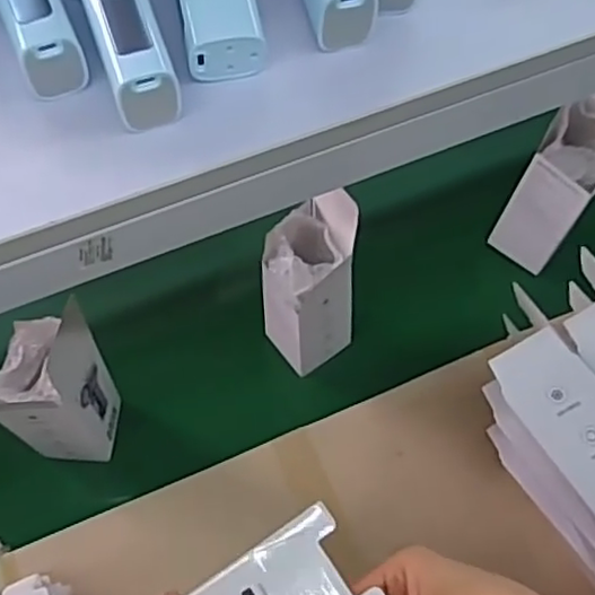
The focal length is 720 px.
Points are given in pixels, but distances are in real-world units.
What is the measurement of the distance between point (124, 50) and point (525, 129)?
65.8cm

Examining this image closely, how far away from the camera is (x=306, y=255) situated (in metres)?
0.694

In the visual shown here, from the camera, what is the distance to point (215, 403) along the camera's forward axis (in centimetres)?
85.4

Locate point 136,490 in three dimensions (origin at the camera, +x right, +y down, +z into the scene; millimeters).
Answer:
(-185, 221, 812)

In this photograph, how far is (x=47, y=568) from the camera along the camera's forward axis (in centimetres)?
69.7

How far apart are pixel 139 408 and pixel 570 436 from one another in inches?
18.51

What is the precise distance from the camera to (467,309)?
0.962 meters

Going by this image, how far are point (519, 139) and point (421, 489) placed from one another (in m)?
0.438

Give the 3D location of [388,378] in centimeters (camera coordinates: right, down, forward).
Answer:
(12.2, 11.1, 97.7)

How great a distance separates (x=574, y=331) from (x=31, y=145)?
44.8cm

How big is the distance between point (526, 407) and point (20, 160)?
41.3 centimetres

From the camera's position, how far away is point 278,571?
1.299ft

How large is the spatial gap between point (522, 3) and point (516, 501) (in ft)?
1.543

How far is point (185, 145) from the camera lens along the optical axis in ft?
1.217

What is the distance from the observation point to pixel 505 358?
23.42 inches

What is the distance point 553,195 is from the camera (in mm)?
767

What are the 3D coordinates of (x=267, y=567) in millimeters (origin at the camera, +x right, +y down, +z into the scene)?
(-17, 150, 397)

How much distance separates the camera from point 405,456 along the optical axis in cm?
74.4
